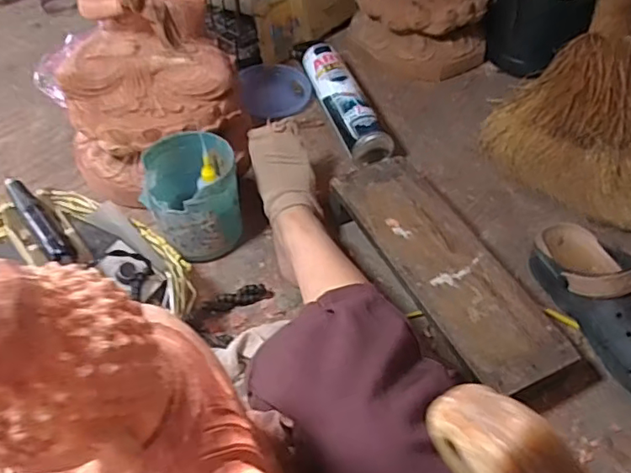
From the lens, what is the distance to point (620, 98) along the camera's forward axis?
2.504ft

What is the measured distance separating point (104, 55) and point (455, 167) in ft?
1.618

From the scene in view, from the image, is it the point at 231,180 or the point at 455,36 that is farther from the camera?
the point at 455,36

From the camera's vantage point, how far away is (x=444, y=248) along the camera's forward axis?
2.059ft

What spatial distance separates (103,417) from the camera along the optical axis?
17.7cm

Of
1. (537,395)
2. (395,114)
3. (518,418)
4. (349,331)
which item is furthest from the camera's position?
(395,114)

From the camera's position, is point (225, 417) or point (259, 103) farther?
point (259, 103)

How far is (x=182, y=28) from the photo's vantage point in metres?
0.675

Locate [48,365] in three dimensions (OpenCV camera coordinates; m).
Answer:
(-0.080, 0.039, 0.166)

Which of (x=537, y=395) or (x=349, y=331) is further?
(x=537, y=395)

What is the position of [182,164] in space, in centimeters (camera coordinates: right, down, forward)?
(-16.1, -8.8, 67.2)

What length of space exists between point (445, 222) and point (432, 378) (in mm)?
335

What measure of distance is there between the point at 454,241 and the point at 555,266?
11.4 centimetres

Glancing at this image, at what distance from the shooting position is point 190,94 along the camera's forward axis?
2.273ft

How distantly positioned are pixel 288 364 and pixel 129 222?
1.020ft

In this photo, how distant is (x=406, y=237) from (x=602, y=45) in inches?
17.22

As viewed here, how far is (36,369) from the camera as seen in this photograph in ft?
0.539

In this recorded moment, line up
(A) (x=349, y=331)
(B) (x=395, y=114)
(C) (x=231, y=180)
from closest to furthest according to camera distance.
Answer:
(A) (x=349, y=331), (C) (x=231, y=180), (B) (x=395, y=114)

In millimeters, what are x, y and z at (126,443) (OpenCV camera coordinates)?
(-67, 74, 197)

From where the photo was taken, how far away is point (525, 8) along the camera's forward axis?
2.826 feet

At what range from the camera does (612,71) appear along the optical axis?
77.6cm

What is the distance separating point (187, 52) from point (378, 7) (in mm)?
379

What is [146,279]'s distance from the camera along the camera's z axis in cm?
60.0
